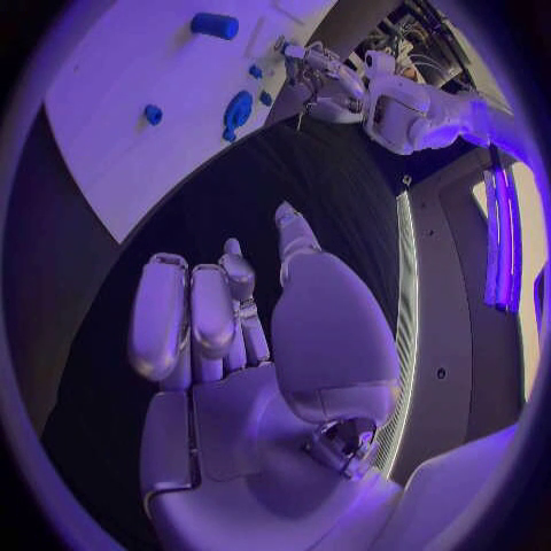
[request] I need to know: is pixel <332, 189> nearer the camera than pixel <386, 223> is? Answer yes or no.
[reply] yes
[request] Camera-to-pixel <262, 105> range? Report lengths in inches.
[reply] roughly 10.2 inches
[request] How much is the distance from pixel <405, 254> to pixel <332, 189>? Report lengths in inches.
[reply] roughly 54.7 inches
